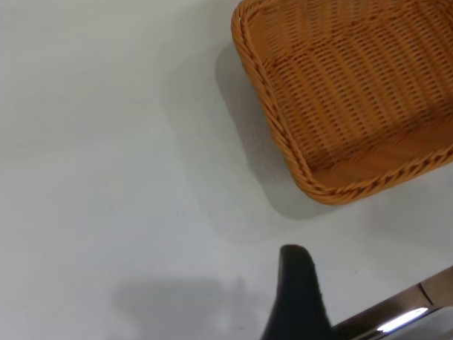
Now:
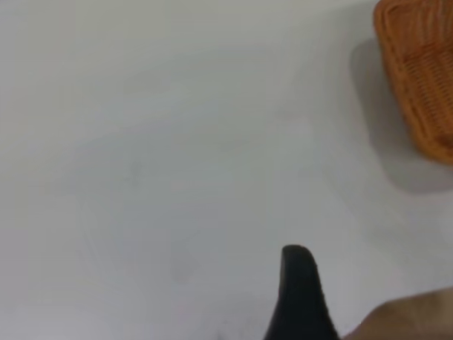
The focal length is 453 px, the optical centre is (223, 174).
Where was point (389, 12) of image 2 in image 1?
[250, 18]
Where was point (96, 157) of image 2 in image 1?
out of view
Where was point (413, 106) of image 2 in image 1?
[288, 138]
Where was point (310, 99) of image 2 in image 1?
[176, 120]
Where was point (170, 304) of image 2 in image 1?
out of view
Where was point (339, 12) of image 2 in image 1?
[195, 7]
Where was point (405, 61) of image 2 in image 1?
[275, 65]
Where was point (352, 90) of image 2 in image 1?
[222, 104]
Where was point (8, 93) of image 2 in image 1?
out of view
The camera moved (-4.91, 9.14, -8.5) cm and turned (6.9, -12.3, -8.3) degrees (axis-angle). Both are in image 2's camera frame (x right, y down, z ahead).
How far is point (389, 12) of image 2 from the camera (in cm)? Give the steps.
In image 1: (250, 18)
Lens distortion: small
Corrected for the turn = (250, 18) rotated by (-6.9, 12.3, 8.3) degrees = (366, 84)
Parallax in y = 84 - 12 = 72 px
Pixels from centre = 84 - 174 = -90 px
Depth = (focal length * move down - pixels from centre * move ahead) / parallax = (453 * 9.14 - (-90) * (-8.5)) / 72 = (4140.42 - 765) / 72 = 3375.42 / 72 = 46.9 cm
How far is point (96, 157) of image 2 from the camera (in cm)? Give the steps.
In image 1: out of view, so can't triangulate
Estimated depth ~ 53.4 cm
